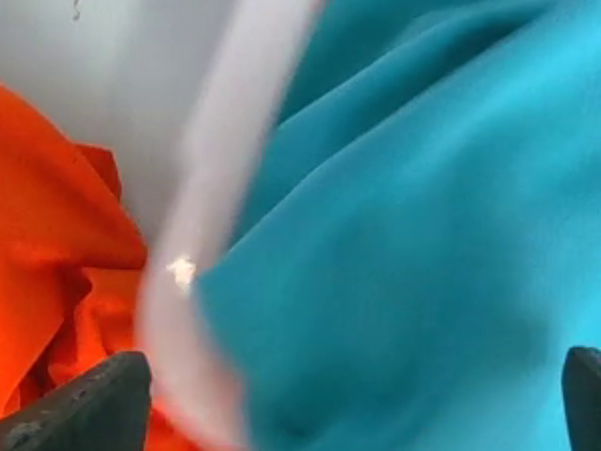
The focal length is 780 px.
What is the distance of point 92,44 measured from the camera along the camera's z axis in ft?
0.88

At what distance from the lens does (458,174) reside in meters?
0.18

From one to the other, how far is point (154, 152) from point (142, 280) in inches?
2.22

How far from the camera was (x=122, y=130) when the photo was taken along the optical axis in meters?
0.28

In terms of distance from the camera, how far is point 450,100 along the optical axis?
183 mm

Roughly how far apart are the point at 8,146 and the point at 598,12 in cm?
16.3

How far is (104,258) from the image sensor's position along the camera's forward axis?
23.8 centimetres

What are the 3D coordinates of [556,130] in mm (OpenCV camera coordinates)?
(62, -23, 186)

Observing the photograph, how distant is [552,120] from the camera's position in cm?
18.6

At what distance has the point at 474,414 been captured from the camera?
16.8 cm

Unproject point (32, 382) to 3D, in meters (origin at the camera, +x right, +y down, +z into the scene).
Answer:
(-0.075, 0.044, 0.223)

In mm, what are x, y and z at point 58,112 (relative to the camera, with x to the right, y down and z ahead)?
(-79, -37, 268)

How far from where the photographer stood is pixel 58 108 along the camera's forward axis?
0.27 meters

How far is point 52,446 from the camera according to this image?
0.337 feet

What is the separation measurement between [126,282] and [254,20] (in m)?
0.09
